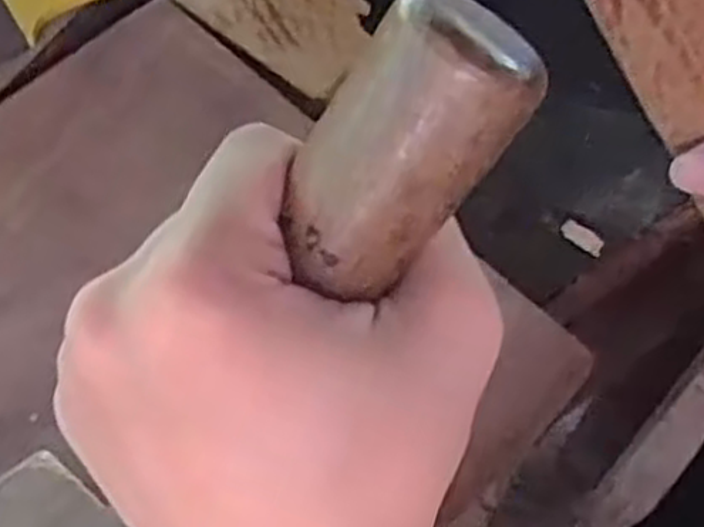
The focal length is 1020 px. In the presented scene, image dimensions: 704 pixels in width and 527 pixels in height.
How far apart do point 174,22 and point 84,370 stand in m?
0.293

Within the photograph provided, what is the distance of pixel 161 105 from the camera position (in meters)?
0.436

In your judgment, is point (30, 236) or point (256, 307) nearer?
point (256, 307)

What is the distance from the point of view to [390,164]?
190mm

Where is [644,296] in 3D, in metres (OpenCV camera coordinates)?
(0.121, 0.014, 0.439)

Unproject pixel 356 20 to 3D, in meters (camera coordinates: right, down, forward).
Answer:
(0.001, -0.113, 0.474)

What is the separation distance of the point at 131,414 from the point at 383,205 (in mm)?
64

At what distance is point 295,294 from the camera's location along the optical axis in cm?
19.6

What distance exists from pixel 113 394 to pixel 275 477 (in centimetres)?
3.6

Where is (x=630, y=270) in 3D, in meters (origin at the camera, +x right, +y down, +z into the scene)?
(0.115, 0.003, 0.439)

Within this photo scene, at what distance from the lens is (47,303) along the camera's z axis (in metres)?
0.388

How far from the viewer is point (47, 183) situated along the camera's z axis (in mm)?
416

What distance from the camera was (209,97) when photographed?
440 mm

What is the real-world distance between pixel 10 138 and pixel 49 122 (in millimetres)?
18

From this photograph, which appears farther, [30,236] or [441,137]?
[30,236]

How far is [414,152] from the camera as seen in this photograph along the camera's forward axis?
0.617ft

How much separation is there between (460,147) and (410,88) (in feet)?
0.046

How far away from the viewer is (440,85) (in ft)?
0.595

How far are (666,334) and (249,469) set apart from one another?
287 mm

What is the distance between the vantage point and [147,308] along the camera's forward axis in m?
0.187
